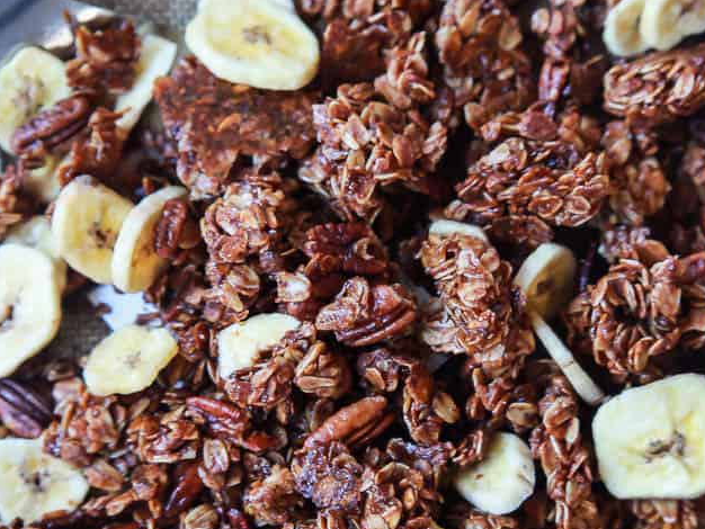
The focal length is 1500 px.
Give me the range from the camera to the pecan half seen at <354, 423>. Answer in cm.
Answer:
37.8 centimeters
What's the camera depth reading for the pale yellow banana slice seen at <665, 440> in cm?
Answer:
39.6 centimeters
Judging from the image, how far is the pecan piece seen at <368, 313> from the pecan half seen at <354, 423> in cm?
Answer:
2.8 centimeters
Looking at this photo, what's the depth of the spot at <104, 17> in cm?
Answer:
41.6 centimeters
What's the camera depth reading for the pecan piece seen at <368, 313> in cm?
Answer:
37.5 centimeters
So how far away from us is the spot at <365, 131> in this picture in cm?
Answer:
38.4 centimeters
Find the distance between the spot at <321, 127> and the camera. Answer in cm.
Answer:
38.9 centimeters
